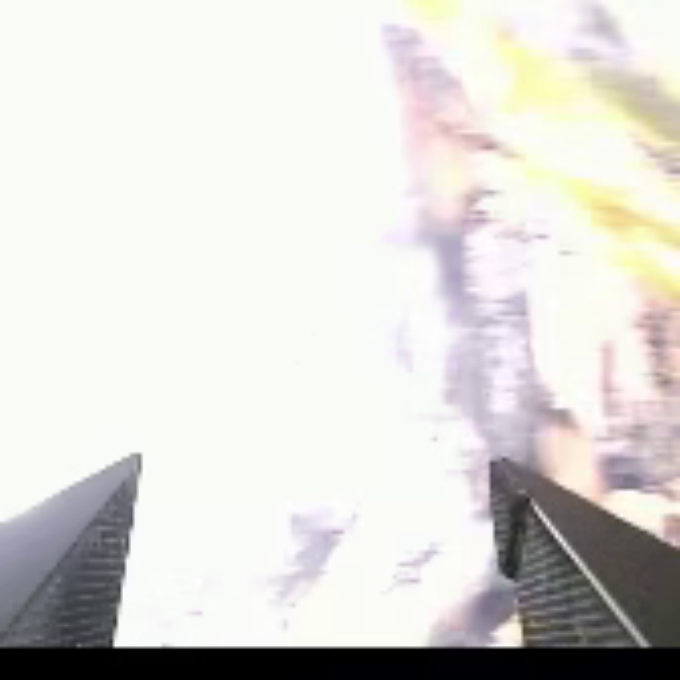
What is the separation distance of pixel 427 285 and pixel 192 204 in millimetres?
116

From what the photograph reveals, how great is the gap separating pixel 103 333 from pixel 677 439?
29.0cm

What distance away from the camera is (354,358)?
45.0cm

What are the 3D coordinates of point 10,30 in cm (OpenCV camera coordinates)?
(-13.6, -12.8, 39.3)

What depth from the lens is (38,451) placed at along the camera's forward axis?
408 mm

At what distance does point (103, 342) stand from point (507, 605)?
0.767 ft

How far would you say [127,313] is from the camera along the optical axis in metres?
0.42

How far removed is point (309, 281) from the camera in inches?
17.32

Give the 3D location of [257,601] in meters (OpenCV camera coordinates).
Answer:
(-0.038, 0.119, 0.444)

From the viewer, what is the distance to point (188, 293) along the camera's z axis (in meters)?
0.42

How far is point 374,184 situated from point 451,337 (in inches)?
3.22

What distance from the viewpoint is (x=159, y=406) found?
16.66 inches

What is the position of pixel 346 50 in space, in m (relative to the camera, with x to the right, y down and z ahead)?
(0.003, -0.130, 0.435)

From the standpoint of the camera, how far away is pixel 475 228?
0.46 metres

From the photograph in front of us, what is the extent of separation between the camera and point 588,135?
480mm

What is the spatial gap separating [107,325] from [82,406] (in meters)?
0.04

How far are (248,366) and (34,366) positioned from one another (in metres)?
0.09

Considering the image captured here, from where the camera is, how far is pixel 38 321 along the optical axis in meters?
0.41
